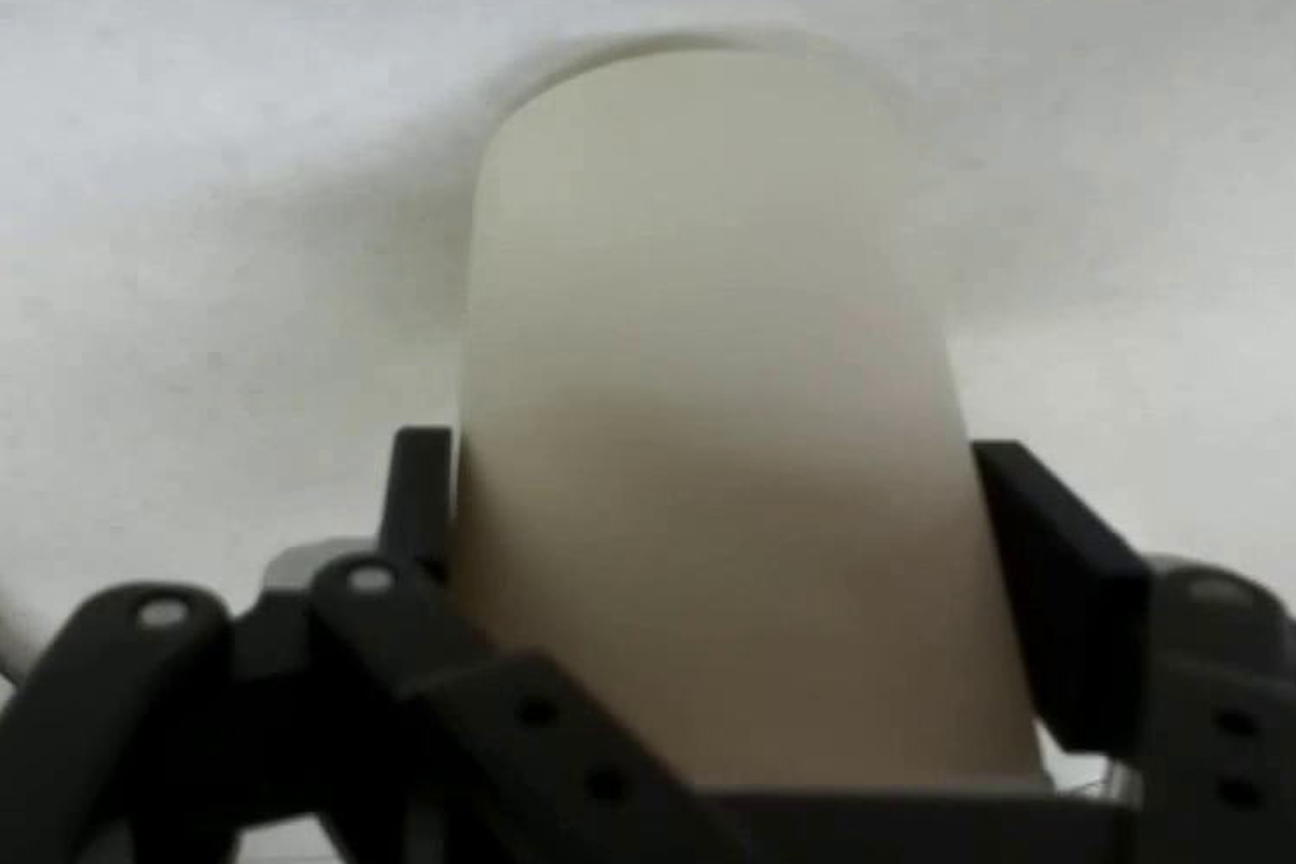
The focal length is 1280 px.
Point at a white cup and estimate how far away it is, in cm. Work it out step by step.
Location: (716, 335)
Endpoints: (464, 498), (956, 399)
Size in the image = √((956 - 464)² + (498 - 399)²) = 502 px
Physical size ≈ 5.5 cm
Distance = focal length × physical size / size in the image = 1280 × 5.5 / 502 = 14.0 cm
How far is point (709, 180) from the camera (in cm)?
14.5
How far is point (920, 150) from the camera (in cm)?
19.0
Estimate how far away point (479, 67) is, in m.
0.173
